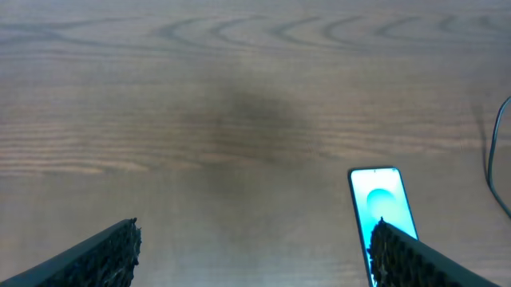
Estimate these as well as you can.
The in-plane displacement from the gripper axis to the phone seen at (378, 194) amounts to 16.8 cm right and 14.8 cm down.
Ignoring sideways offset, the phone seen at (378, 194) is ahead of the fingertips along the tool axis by 21.9 cm.
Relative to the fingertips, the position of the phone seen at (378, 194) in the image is higher.
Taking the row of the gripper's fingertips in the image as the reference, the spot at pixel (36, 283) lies below it.
